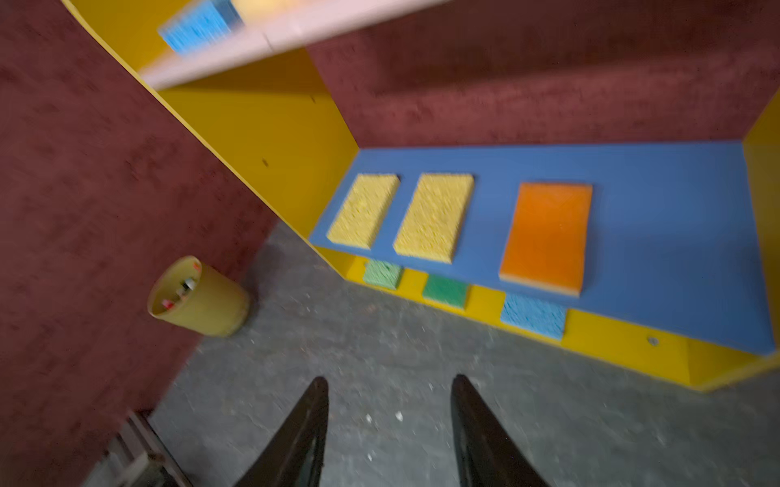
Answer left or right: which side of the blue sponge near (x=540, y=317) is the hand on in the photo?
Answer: left
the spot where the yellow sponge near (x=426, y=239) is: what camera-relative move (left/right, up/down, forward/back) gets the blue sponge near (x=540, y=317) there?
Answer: left by 15.7 centimeters / up by 9.9 centimeters / back by 2.7 centimeters
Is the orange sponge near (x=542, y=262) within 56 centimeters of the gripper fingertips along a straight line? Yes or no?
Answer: yes
